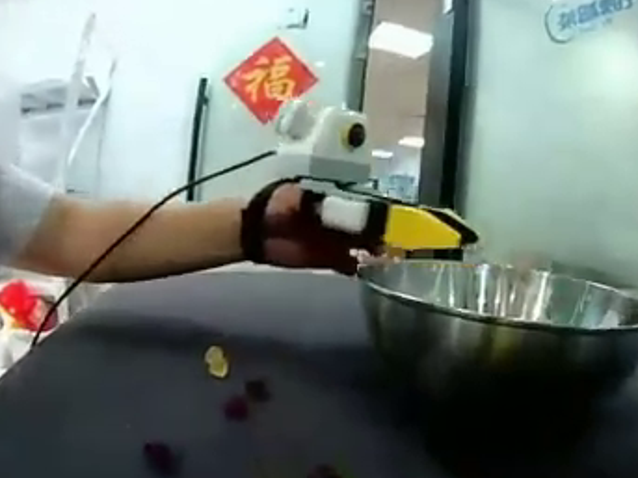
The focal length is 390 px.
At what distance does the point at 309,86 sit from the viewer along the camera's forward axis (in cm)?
183.8

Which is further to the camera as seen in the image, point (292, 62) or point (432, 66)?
point (292, 62)

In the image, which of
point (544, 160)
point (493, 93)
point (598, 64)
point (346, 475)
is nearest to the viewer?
point (346, 475)

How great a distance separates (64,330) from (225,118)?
1.631 metres

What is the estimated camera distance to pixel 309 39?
182.6 centimetres

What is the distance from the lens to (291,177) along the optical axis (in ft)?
1.082

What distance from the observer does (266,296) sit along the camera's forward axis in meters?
0.560

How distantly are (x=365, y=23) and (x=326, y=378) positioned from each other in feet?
6.510

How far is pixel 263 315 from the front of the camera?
1.525 feet

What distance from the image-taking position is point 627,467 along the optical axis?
0.475 ft

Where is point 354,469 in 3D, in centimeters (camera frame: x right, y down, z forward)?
(1.4, 11.5, 17.2)

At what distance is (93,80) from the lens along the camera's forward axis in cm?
161.4

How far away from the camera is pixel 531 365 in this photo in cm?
14.6

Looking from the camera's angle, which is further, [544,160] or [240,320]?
[544,160]

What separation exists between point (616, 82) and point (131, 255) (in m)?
0.696

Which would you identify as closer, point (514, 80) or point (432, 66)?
point (514, 80)

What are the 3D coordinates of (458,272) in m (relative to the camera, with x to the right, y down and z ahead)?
(0.111, 0.025, 0.299)

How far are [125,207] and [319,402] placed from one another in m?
0.291

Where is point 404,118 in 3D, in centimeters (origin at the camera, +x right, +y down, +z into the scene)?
(45.3, -69.0, 210.7)

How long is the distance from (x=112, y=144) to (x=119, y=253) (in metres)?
1.794

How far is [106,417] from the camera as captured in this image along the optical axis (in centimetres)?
20.5

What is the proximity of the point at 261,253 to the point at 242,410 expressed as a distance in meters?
0.163

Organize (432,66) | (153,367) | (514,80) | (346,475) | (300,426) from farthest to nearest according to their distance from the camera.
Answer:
(432,66), (514,80), (153,367), (300,426), (346,475)
